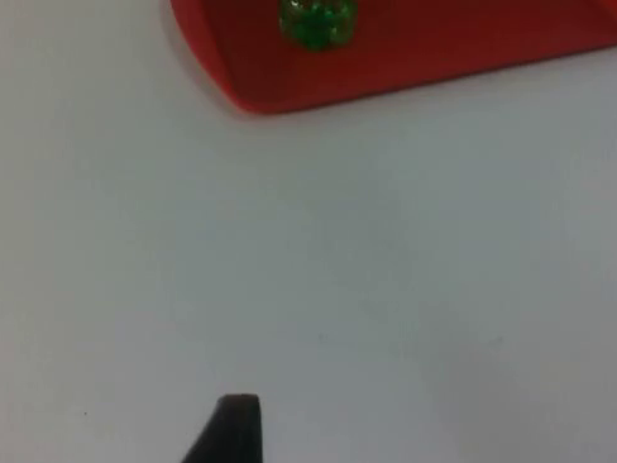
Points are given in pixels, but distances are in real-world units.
Measured point to point, pixel (77,266) and pixel (111,424) are 115 millimetres apart.
Pixel (111,424) is at a depth of 424 millimetres.
The straight-line distance between pixel (558,280) and pixel (431,430) is 133 millimetres.
The vector from pixel (128,445) to pixel (489,362) has a length of 208 millimetres.
Taking pixel (431,430) as the reference, pixel (558,280) is farther away by 64 millimetres.
The camera sees pixel (489,362) at a depth of 450 millimetres.
